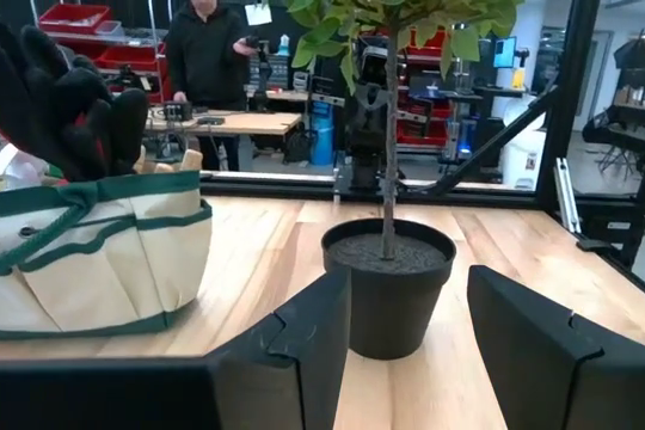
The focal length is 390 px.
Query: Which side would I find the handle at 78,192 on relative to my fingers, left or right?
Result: I'd say left.
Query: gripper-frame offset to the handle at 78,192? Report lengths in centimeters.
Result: Move the gripper 24.6 centimetres to the left, 2.9 centimetres down and 19.3 centimetres forward.
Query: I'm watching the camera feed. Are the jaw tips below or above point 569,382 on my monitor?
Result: The jaw tips appear above point 569,382 in the picture.
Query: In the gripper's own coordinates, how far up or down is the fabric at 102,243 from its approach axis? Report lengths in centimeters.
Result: In the tool frame, the vertical correction needed to align with the fabric at 102,243 is 6.9 centimetres down.
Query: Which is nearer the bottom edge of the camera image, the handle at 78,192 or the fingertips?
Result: The fingertips are nearer the bottom of the camera image than the handle at 78,192.
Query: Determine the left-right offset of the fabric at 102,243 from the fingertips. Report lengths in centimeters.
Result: 23.3 centimetres to the left or so.
